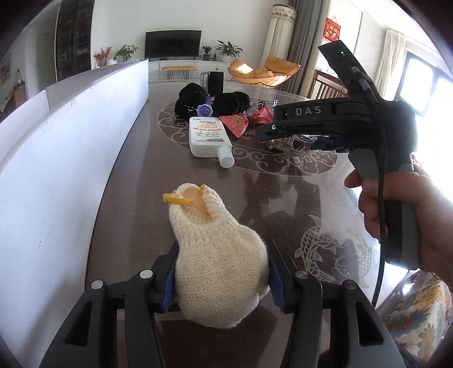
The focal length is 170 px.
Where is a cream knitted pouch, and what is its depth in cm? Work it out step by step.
Location: (218, 255)
Edge pixels: (176, 259), (266, 247)
Size in pixels = √((266 - 176)² + (259 - 247)²) = 91 px
True size ≈ 5.1 cm
Depth = focal length × true size / size in pixels = 170 × 5.1 / 91 = 9.5 cm
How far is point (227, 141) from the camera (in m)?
0.206
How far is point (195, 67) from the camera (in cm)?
214.7
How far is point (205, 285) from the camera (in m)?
0.078
